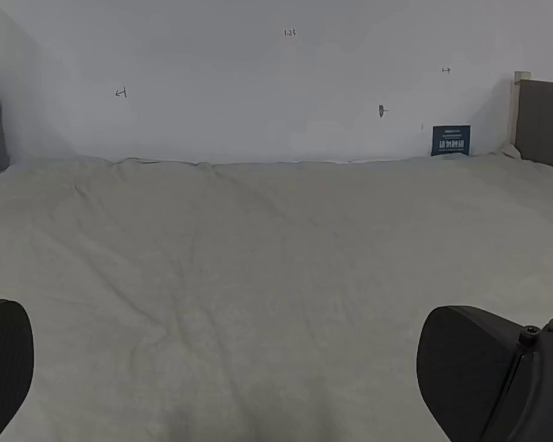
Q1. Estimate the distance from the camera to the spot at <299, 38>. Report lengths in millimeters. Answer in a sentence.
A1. The estimated depth of the spot at <299, 38> from the camera is 1086 mm.

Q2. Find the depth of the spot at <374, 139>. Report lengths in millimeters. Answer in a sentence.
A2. The range from the camera to the spot at <374, 139> is 1250 mm.

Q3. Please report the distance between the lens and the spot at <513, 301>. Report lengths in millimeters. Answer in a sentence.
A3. From the viewpoint of this photo, the spot at <513, 301> is 472 mm away.

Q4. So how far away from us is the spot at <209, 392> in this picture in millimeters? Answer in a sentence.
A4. The spot at <209, 392> appears at a camera distance of 359 mm.

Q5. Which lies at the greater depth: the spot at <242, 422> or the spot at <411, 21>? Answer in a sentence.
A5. Between the spot at <242, 422> and the spot at <411, 21>, the greater distance from the camera belongs to the spot at <411, 21>.

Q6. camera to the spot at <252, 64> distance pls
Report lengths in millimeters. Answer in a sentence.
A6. The camera's distance to the spot at <252, 64> comes out to 1120 mm.

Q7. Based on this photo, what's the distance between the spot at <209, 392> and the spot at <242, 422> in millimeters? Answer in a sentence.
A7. The spot at <209, 392> and the spot at <242, 422> sit about 53 mm from each other.

